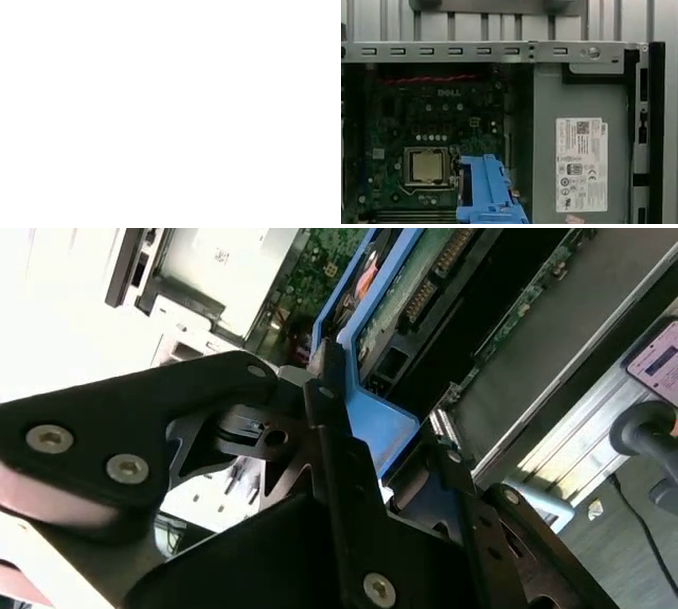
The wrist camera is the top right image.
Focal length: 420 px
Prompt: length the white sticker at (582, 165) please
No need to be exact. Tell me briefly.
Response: The physical length of the white sticker at (582, 165) comes to roughly 8 cm.

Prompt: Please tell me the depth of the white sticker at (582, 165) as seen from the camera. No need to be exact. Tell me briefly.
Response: Along the camera's viewing axis, the white sticker at (582, 165) is 34 cm out.

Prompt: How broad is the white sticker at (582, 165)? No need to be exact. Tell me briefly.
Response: The real width of the white sticker at (582, 165) is roughly 4 cm.

